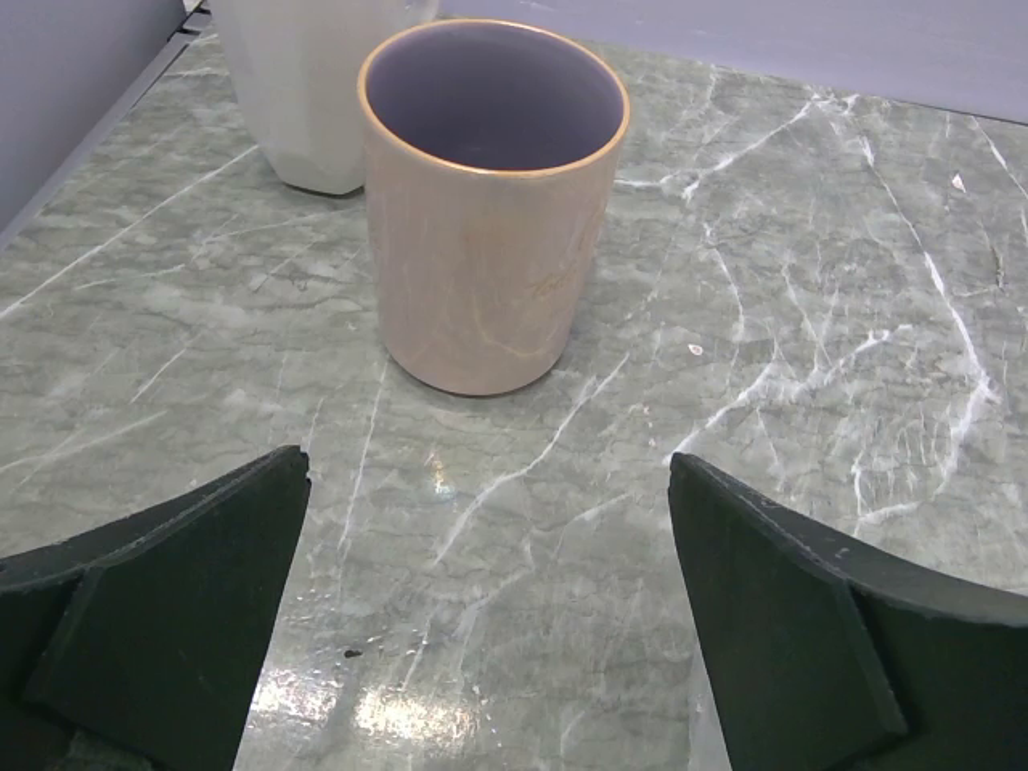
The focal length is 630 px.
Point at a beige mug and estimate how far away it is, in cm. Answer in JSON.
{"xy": [498, 121], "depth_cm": 23.4}
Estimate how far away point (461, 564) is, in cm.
22.8
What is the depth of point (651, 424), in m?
0.271
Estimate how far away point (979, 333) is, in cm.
32.6
